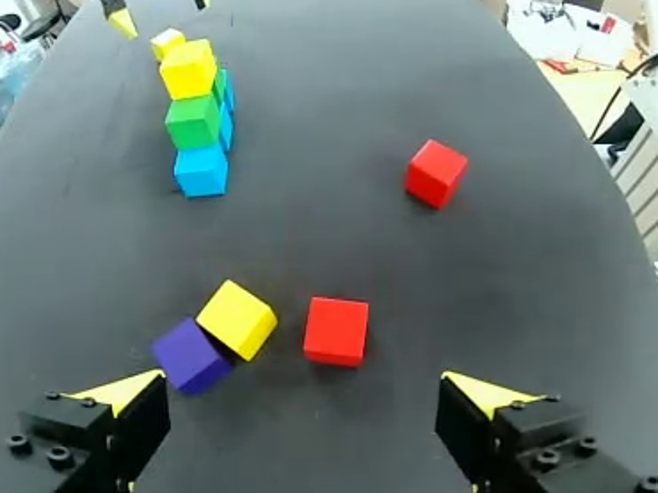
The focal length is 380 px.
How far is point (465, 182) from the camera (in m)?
0.26
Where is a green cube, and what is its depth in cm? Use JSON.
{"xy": [191, 118], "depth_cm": 23.5}
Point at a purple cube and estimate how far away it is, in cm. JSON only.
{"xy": [187, 356], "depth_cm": 18.8}
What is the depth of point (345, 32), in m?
0.37
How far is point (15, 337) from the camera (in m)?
0.23
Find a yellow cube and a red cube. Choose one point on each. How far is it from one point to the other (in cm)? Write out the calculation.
Yellow cube: at (239, 321), depth ≈ 19.5 cm
Red cube: at (338, 323), depth ≈ 19.0 cm
Offset across the image ≈ 5.2 cm
Depth offset = 19.5 - 19.0 = 0.5 cm
Distance = √(offset across the image² + depth offset²) = √(5.2² + 0.5²) = 5.2 cm
